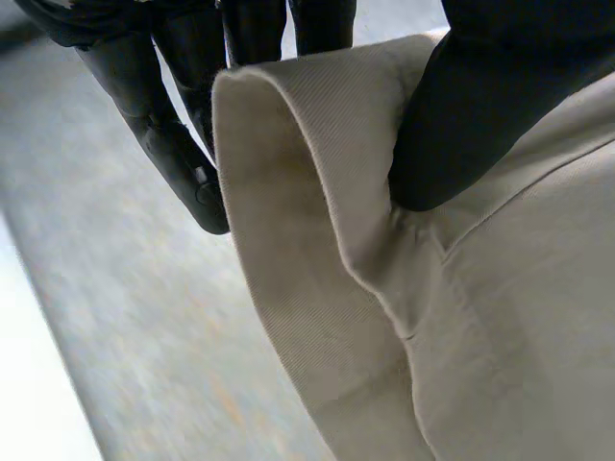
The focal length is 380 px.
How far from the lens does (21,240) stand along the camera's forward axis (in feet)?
2.638

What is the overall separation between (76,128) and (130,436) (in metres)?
0.684

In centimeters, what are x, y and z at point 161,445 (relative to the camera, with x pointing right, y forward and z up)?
(-25.5, 65.2, -36.9)

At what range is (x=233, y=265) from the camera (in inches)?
29.08

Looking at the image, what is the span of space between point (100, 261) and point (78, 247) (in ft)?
0.211

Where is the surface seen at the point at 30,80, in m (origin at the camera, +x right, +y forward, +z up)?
(-0.695, 0.934, 0.384)

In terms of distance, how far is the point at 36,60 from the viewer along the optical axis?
3.119 ft

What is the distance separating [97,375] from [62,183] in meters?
0.429

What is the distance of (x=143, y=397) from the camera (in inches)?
26.78

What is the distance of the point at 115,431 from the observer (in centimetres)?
66.6

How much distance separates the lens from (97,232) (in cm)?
79.1

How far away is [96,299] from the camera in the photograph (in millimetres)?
746

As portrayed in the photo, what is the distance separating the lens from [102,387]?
691 millimetres

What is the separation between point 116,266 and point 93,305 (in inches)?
3.43

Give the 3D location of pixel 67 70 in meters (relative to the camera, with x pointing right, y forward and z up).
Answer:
(-0.599, 0.930, 0.407)

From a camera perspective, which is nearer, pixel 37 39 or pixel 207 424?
pixel 207 424

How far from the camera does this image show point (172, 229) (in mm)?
775

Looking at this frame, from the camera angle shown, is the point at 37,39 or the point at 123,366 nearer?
the point at 123,366

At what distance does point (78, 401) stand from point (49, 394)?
0.052 meters

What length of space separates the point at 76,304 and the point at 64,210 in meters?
0.215
